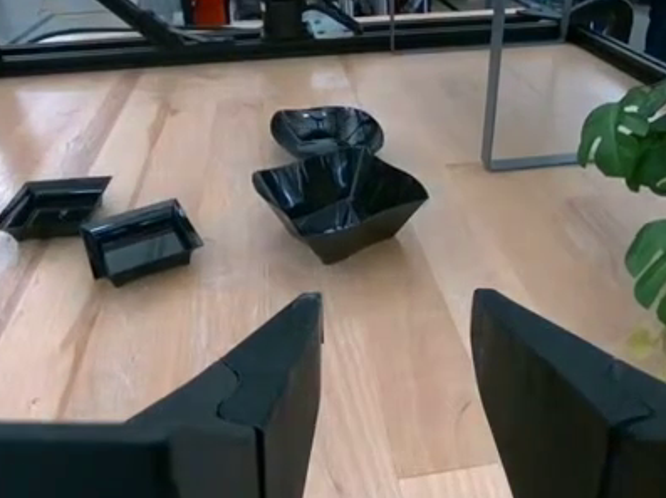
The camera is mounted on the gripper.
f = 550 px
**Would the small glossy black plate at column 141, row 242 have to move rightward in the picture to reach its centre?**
Yes.

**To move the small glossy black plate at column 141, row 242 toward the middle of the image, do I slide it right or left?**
Right.

